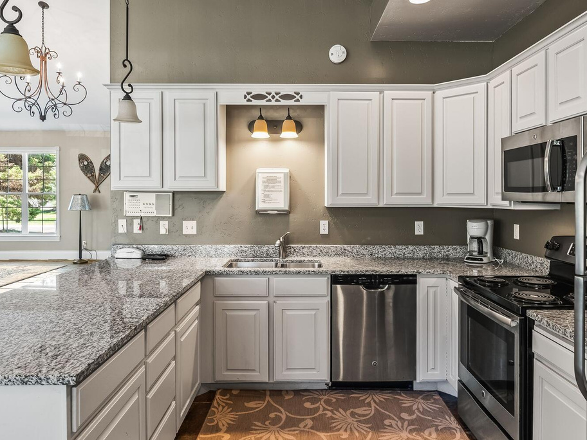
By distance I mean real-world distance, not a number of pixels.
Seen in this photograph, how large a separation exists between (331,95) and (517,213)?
5.59ft

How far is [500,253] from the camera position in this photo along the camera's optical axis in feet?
10.5

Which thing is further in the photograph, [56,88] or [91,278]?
[56,88]

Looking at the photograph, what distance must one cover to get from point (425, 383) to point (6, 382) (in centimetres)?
260

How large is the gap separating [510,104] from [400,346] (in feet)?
5.95

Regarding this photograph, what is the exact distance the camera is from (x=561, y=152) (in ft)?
6.37

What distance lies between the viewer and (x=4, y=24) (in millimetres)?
4766

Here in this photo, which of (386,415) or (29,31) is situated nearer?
(386,415)

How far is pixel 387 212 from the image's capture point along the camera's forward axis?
340cm

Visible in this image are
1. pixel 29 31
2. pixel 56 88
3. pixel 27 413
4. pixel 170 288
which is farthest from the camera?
pixel 56 88

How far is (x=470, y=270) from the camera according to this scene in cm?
276

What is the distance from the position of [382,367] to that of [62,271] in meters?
2.35

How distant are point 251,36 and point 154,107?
1.04m

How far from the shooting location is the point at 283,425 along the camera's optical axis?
96.2 inches

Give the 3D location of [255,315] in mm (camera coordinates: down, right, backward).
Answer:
(683, -272, -2810)

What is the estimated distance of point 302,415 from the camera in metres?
2.55

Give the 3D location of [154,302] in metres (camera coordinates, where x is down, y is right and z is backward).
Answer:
(0.39, -0.65, -1.85)

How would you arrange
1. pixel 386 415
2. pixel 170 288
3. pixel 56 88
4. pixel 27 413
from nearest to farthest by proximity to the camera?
pixel 27 413 → pixel 170 288 → pixel 386 415 → pixel 56 88

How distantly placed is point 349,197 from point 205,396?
1.82 meters

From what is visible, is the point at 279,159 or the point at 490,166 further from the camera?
the point at 279,159

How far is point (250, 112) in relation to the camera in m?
3.41

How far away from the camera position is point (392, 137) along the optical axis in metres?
3.09

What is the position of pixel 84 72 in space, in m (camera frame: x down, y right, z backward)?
(-2.18, -3.08, -5.87)
